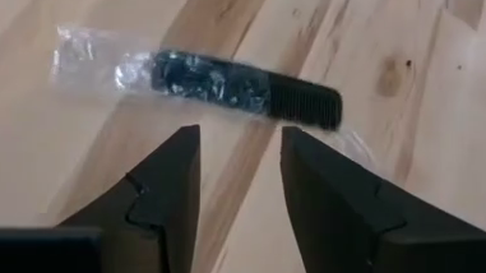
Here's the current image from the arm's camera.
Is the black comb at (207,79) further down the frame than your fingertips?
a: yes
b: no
b: no
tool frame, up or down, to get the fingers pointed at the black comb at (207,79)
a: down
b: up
a: down
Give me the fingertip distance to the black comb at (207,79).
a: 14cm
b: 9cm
a: 14cm
